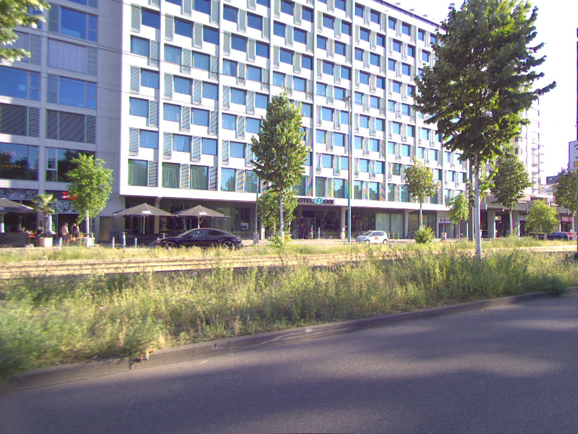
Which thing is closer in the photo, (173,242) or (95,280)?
(95,280)

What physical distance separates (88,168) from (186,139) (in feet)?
38.1

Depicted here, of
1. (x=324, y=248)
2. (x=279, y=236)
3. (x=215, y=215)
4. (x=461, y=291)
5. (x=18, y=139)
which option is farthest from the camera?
(x=215, y=215)

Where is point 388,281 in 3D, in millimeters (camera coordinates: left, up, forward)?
(-1816, -1129, 6365)

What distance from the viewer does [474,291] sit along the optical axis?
655 centimetres

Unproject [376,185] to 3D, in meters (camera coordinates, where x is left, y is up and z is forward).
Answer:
(-11.98, 4.11, 47.93)

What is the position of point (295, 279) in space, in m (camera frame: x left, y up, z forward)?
(-0.13, -1.10, 6.56)

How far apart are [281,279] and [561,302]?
17.6ft

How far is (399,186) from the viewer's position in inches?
1945

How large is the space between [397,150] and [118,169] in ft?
116

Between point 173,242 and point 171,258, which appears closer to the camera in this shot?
point 171,258

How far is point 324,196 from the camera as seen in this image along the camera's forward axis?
143 ft

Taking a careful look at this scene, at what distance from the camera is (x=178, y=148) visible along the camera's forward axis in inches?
1442

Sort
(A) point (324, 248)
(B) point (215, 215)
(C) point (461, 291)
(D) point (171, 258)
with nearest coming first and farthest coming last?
1. (C) point (461, 291)
2. (D) point (171, 258)
3. (A) point (324, 248)
4. (B) point (215, 215)

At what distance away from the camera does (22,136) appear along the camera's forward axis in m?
32.5

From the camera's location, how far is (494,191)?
27.4 metres

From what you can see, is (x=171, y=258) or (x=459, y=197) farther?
(x=459, y=197)

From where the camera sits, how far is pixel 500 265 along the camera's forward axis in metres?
7.77

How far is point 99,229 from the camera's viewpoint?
116ft

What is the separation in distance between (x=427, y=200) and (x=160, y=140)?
122ft

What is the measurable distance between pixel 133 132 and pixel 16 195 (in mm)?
10856

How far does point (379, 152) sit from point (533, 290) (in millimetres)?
42837

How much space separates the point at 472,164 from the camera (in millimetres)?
8487
